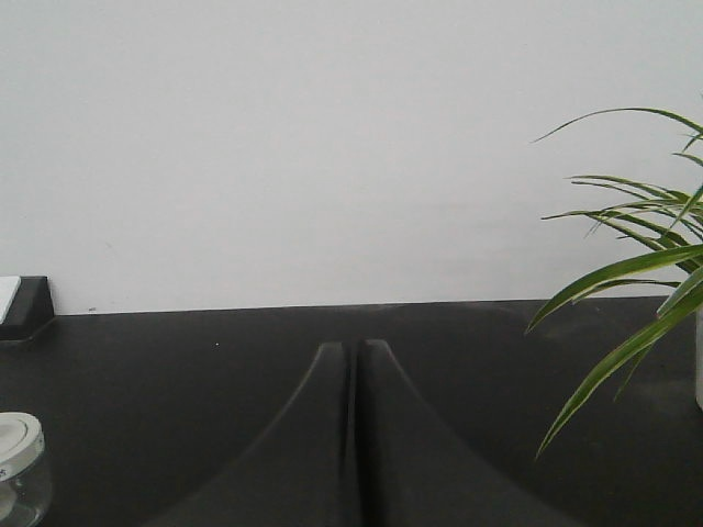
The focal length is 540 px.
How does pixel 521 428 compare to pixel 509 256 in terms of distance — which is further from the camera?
pixel 509 256

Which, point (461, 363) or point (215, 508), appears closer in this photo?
point (215, 508)

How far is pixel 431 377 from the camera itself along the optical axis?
67.6 cm

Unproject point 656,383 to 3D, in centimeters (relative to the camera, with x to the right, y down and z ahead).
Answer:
(36.8, 17.1, 67.0)

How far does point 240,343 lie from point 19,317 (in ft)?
1.07

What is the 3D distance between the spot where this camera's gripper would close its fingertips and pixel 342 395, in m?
0.03

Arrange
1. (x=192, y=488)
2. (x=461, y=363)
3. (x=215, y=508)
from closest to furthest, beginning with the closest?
1. (x=215, y=508)
2. (x=192, y=488)
3. (x=461, y=363)

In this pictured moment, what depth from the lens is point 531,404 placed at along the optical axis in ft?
2.04

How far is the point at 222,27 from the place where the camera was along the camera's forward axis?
0.77 m

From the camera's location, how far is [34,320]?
31.75 inches

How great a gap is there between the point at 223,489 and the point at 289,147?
30.88 inches

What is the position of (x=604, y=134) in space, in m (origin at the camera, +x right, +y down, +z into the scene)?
(0.395, -0.175, 0.869)

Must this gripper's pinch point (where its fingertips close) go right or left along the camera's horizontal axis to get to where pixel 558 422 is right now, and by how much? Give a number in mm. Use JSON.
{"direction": "right", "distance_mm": 186}

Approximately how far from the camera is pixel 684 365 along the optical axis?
0.71m

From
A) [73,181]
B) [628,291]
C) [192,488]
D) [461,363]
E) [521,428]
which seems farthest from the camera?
[628,291]

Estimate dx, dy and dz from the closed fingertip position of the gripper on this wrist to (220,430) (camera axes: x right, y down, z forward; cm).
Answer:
(-14.1, 16.6, 45.0)

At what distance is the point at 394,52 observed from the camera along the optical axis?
797 mm

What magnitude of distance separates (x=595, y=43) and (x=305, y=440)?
2.927 ft

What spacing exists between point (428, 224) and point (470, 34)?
0.957 ft

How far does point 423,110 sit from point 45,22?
1.785 feet

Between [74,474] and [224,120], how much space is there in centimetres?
50.3

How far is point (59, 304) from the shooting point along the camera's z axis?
2.841 ft

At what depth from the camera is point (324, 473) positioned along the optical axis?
0.07 metres

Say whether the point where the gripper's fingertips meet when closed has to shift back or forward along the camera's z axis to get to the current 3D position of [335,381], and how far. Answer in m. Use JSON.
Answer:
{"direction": "back", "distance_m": 0.024}

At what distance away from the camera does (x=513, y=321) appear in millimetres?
836

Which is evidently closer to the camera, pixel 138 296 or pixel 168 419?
pixel 168 419

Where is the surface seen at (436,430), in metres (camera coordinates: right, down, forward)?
(0.012, 0.028, 0.083)
